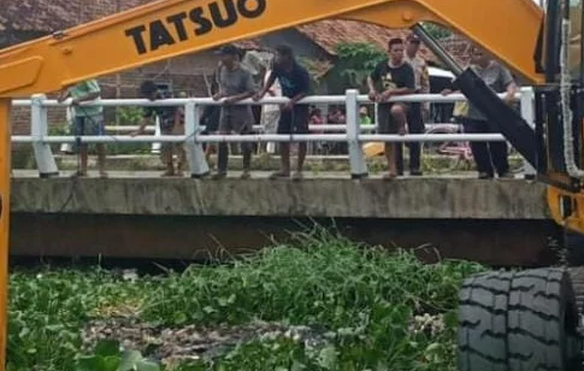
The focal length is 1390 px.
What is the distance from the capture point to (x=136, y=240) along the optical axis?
49.9 feet

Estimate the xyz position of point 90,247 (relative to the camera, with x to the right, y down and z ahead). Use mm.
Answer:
(-2208, 685, 15480)

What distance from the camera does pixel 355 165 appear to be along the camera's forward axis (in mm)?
13877

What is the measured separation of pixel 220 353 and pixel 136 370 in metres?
2.33

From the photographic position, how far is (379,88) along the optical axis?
14907 mm

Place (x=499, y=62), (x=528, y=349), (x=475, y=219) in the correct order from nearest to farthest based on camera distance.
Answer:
(x=528, y=349) → (x=499, y=62) → (x=475, y=219)

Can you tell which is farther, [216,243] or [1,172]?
[216,243]

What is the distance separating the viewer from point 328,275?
1106 cm

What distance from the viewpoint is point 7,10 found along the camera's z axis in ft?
105

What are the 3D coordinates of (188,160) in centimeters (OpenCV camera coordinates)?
(-108, -26, 1466)

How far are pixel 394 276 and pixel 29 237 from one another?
5.93 metres

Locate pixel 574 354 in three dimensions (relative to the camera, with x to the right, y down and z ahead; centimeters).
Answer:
(126, 75, 615)

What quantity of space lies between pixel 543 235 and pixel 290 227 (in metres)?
2.59

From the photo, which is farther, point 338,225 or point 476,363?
point 338,225

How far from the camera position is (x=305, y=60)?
119ft

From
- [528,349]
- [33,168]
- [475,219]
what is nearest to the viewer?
[528,349]

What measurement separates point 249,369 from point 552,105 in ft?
7.37

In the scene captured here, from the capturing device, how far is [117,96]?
33003 millimetres

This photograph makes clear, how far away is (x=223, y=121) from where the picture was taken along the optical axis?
49.8 ft

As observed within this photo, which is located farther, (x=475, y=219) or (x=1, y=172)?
(x=475, y=219)

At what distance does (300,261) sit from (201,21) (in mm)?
4982

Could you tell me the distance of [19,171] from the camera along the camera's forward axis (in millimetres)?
16615

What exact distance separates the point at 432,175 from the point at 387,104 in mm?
958
